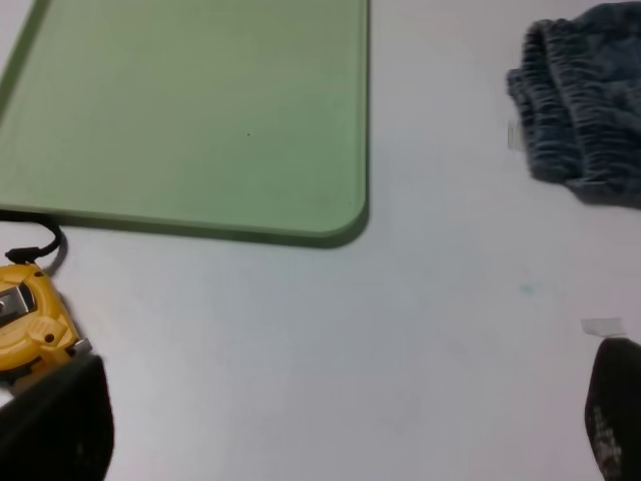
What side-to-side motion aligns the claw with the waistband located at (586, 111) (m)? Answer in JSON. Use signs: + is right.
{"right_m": 0.190}
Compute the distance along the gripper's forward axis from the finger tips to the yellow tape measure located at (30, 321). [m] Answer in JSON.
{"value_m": 0.194}
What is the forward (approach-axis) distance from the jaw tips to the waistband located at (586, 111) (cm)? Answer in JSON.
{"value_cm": 34.8}
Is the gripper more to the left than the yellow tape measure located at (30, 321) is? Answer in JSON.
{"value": false}
